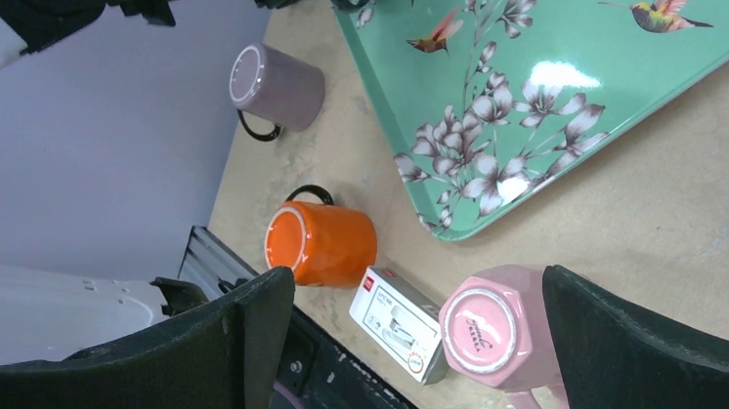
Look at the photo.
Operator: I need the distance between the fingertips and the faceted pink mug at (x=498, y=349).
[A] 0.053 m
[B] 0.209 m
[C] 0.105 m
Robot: [C]
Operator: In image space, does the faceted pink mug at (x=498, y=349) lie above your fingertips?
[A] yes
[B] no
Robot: [B]
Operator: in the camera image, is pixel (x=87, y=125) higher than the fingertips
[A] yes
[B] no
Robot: [A]
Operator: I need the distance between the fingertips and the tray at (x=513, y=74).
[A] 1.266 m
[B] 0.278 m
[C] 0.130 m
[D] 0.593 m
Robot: [B]
